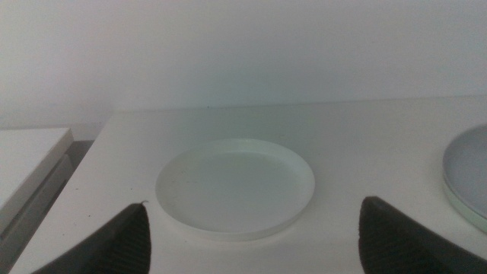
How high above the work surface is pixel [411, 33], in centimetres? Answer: It's 12.0cm up.
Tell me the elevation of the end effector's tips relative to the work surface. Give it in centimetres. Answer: The drop is 17.3cm.
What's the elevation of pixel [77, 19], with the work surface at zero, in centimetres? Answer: It's 16.6cm up.
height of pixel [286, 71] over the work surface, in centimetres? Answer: Its height is 6.4cm.
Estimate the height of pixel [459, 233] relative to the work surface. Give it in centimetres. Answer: It's 0.0cm up.
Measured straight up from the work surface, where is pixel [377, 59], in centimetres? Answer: Its height is 7.6cm.
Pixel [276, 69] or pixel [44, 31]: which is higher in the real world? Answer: Pixel [44, 31] is higher.
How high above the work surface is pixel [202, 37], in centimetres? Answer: It's 13.1cm up.
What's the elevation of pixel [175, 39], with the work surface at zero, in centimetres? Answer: Its height is 13.0cm.
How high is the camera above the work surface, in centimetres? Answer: It's 25.7cm up.
